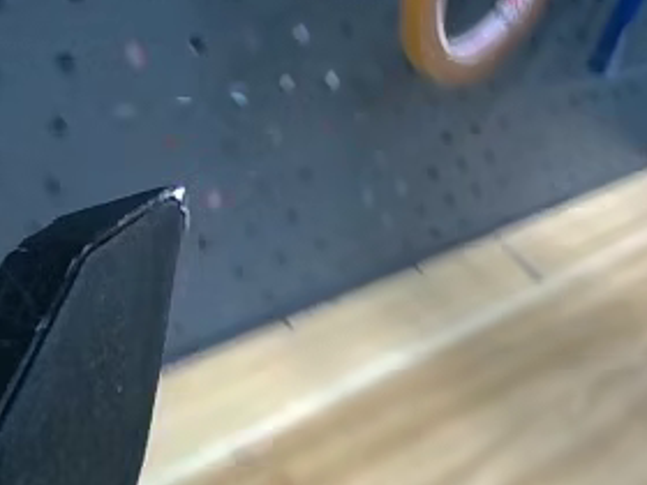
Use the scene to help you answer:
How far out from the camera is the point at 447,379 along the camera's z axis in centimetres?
44.4

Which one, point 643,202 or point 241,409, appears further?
point 643,202

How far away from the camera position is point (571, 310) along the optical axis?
20.04 inches

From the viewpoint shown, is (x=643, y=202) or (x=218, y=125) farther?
(x=643, y=202)

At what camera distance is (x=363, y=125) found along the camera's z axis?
40.9cm

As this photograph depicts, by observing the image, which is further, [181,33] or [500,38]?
[500,38]

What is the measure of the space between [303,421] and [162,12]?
192 millimetres

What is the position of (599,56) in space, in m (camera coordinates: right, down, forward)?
(0.148, -0.100, 0.471)

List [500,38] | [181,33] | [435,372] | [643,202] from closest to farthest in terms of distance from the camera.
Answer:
[181,33]
[500,38]
[435,372]
[643,202]

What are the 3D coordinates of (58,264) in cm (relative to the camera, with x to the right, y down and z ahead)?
(-2.2, 0.2, 8.1)

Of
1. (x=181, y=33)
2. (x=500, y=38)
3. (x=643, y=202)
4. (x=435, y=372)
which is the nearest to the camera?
(x=181, y=33)

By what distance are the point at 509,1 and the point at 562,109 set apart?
0.554 feet

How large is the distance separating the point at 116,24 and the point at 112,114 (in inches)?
1.30

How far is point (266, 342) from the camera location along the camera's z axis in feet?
1.45

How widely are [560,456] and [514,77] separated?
0.19 m

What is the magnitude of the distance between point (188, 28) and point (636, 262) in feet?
1.19

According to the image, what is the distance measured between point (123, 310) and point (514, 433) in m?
0.36

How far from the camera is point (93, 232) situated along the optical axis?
0.09 m

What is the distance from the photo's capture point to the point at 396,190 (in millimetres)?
459

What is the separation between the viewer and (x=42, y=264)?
82 mm

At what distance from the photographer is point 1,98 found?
28.2 cm

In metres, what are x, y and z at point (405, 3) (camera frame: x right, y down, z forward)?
(0.029, -0.085, 0.318)

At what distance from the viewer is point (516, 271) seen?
0.53 m
